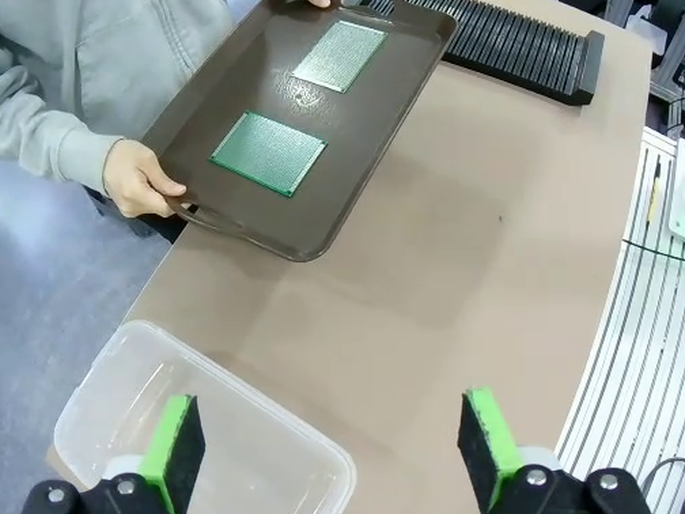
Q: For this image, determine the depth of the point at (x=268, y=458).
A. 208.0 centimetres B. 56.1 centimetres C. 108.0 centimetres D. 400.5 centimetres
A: B.
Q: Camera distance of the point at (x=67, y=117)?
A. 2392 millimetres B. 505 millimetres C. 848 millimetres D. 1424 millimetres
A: B.
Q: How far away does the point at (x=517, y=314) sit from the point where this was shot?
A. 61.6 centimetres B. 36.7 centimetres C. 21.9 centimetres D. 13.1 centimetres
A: A.
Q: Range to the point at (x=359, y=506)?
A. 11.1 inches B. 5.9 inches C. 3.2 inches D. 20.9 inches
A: D.
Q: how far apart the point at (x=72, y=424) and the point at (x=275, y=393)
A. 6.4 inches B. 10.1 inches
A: B.
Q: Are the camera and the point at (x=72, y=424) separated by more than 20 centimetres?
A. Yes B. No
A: A.
